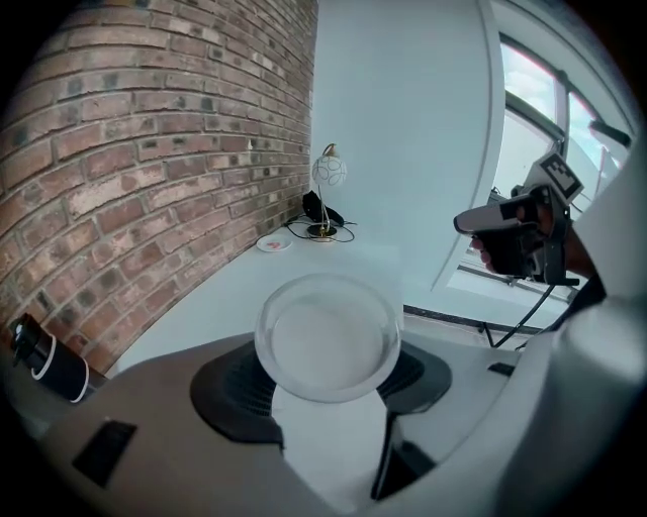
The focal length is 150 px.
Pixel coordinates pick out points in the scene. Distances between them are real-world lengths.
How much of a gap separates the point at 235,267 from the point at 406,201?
0.971m

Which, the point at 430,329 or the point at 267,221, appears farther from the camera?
the point at 430,329

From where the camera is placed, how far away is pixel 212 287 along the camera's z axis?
1.341ft

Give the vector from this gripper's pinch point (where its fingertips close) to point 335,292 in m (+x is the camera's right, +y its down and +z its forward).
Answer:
(-0.002, -0.034, -0.033)

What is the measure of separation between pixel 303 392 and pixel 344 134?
1.062 metres

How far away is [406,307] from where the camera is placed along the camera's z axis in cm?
120.0

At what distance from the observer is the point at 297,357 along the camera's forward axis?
61 millimetres

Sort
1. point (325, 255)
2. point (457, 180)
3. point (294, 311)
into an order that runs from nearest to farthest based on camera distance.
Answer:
point (294, 311)
point (325, 255)
point (457, 180)

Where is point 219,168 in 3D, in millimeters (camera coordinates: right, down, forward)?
(-317, -268, 379)

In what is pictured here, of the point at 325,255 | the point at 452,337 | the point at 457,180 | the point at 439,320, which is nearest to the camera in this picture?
the point at 325,255

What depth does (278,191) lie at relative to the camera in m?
0.699

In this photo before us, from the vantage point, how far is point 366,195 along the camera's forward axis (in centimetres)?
90.7

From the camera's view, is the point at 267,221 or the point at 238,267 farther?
the point at 267,221

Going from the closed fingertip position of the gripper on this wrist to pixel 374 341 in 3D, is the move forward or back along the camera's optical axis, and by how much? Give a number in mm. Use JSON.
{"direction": "back", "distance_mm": 45}

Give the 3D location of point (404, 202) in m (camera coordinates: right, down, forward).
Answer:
(0.503, -0.326, 0.850)

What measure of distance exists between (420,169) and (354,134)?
43.3cm

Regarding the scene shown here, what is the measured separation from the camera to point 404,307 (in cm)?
120.7

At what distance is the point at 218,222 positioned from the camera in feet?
1.429

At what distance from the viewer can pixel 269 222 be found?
697 mm

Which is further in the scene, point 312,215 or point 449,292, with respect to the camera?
point 449,292

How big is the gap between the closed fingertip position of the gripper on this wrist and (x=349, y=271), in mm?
422

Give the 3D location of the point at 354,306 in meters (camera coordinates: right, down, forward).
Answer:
(0.016, 0.026, 0.074)

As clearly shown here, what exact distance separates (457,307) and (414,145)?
1312 millimetres

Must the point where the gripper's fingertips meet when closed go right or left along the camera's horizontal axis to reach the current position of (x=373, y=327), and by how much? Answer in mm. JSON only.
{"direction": "right", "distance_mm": 17}

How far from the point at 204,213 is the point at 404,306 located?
146.7 centimetres

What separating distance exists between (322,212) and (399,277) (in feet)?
1.401

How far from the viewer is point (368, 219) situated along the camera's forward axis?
3.205 ft
